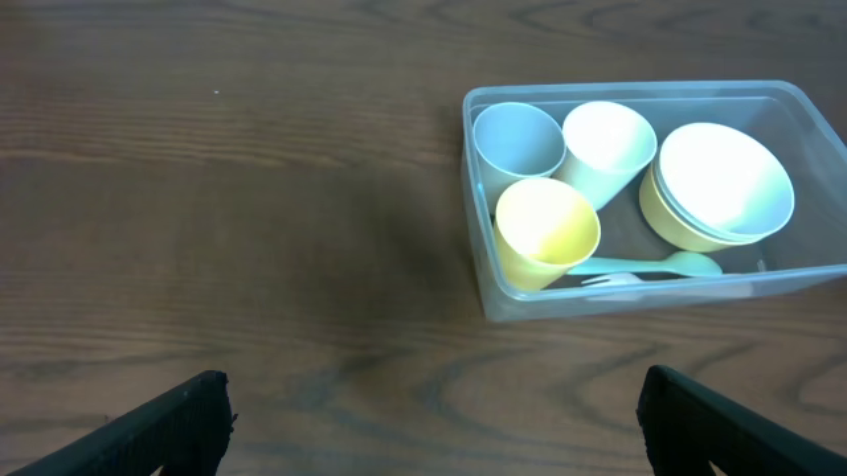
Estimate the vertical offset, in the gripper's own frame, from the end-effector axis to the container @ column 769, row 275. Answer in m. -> 0.083m down
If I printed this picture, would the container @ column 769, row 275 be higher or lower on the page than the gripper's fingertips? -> higher
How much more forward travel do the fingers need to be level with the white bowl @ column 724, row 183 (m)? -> roughly 0.320m
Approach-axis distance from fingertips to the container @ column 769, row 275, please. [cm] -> roughly 18.7cm
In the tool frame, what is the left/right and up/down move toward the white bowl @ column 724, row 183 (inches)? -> 11.2in to the right, then 2.3in down
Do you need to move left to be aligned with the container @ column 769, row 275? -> no
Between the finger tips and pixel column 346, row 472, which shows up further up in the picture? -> the finger tips
